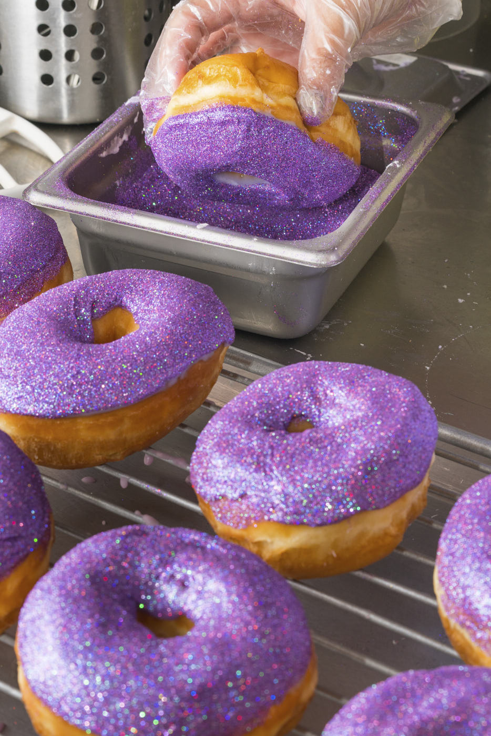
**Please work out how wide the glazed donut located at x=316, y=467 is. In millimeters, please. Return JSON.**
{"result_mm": 98}

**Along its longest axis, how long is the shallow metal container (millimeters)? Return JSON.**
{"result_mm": 181}

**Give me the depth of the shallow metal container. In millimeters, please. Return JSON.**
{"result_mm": 582}

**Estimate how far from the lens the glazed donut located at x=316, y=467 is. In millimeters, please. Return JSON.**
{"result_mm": 484}

